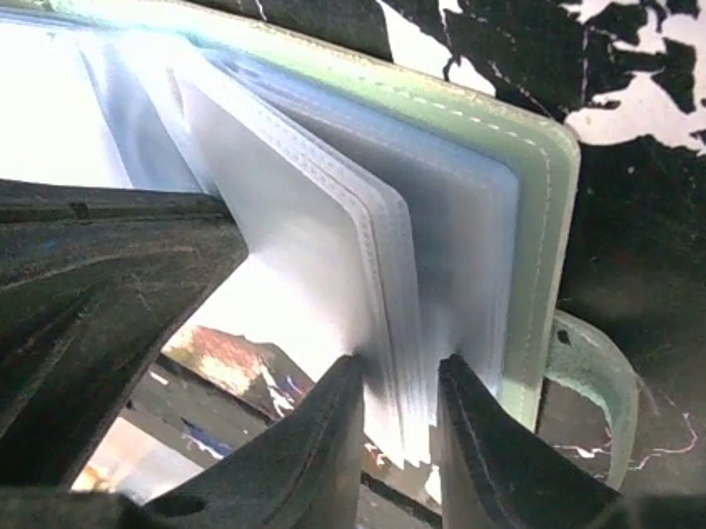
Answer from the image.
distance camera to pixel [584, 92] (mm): 91
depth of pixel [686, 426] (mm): 129
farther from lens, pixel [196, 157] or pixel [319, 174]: pixel [196, 157]
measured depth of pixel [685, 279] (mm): 103
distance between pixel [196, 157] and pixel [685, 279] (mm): 99
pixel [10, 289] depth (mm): 122
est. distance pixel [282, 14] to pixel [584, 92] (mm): 50
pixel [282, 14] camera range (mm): 114
